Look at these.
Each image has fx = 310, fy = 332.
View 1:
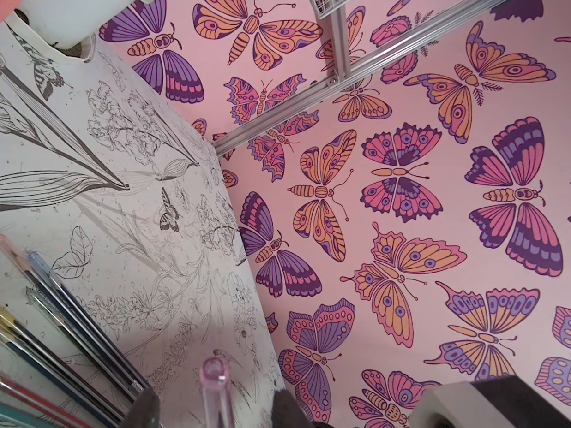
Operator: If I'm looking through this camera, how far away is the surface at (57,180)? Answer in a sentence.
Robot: As far as I can tell, the surface at (57,180) is 0.292 m from the camera.
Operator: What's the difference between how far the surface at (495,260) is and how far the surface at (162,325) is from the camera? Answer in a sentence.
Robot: The depth gap between the surface at (162,325) and the farther surface at (495,260) is 0.382 m.
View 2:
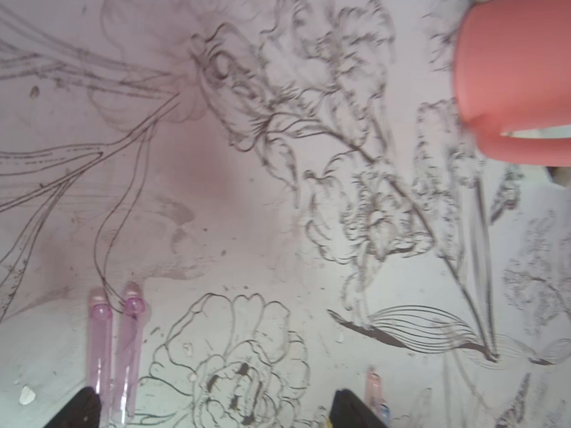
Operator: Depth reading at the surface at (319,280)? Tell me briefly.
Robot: The surface at (319,280) sits 0.194 m from the camera.
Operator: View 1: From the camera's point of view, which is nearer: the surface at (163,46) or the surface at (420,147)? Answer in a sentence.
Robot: For the surface at (163,46) versus the surface at (420,147), closer to the camera is the surface at (163,46).
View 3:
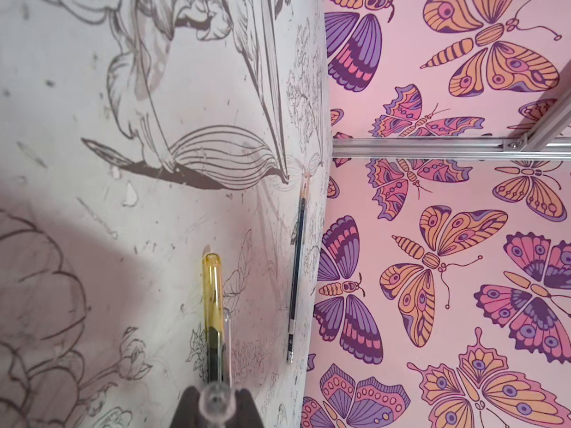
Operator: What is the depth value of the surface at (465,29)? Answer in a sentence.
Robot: Along the camera's viewing axis, the surface at (465,29) is 0.566 m out.
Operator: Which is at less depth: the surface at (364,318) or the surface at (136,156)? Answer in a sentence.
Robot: Comparing the surface at (364,318) and the surface at (136,156), the smaller distance from the camera belongs to the surface at (136,156).
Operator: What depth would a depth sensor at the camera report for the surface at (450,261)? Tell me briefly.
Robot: The depth at the surface at (450,261) is 0.782 m.
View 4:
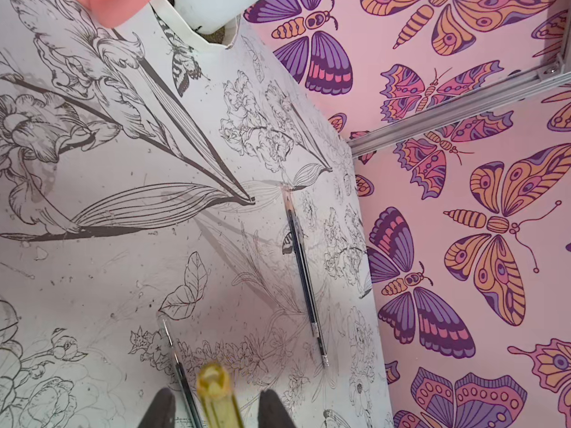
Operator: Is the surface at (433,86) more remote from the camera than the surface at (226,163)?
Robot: yep
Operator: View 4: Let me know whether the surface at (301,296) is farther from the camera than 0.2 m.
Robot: yep
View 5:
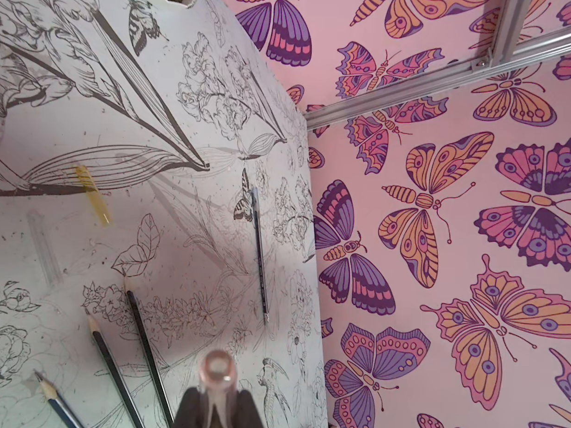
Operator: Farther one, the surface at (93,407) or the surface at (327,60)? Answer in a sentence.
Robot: Between the surface at (93,407) and the surface at (327,60), the greater distance from the camera belongs to the surface at (327,60).
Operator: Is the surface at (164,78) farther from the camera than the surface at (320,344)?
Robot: nope
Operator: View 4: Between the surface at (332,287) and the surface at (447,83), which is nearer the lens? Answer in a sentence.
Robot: Of the surface at (447,83) and the surface at (332,287), the camera is closer to the surface at (332,287).
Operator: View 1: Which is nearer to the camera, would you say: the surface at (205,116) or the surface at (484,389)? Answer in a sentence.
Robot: The surface at (205,116) and the surface at (484,389) differ in depth, and the closer of them is the surface at (484,389).
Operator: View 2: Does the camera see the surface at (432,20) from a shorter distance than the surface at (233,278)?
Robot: nope
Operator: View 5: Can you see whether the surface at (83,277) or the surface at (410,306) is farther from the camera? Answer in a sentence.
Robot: Of the surface at (83,277) and the surface at (410,306), the one with the larger depth is the surface at (410,306).
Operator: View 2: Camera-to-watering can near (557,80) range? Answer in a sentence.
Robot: Measured from the camera, the watering can near (557,80) is 0.236 m away.
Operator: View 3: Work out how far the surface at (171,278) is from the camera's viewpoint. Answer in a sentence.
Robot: The distance between the lens and the surface at (171,278) is 0.121 m.
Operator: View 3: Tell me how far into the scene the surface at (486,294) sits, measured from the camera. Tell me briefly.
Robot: The depth of the surface at (486,294) is 0.751 m.
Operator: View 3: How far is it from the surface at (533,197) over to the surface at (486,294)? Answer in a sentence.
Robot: From the surface at (533,197) to the surface at (486,294) it is 0.222 m.
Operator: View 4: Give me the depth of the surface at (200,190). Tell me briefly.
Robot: The surface at (200,190) is at a depth of 0.302 m.
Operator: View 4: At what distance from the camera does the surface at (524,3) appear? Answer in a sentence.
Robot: The distance between the lens and the surface at (524,3) is 0.610 m.
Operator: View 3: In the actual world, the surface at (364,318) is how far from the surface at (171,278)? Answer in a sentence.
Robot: Measured point to point, the surface at (364,318) and the surface at (171,278) are 0.717 m apart.
